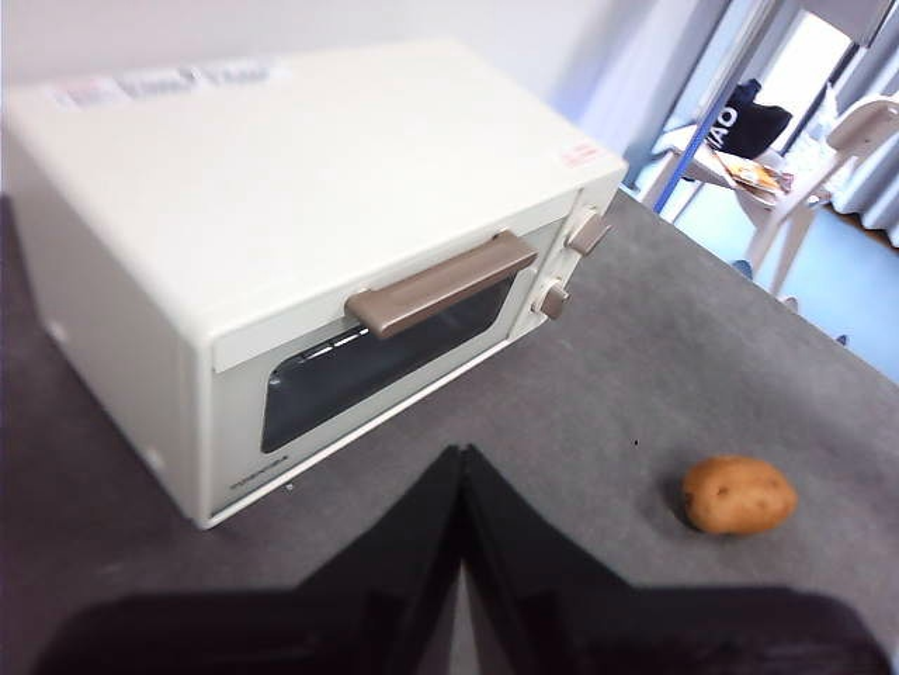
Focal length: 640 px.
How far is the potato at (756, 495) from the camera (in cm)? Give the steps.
Real span ≈ 9.1 cm
Endpoints: (684, 495), (797, 495)
Span in the image = 797 - 684 = 113 px
Distance = focal length * real span / span in the image = 640 * 9.1 / 113 = 51.5 cm
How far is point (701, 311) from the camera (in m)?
0.75
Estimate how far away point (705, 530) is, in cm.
51.4
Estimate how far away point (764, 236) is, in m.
1.78
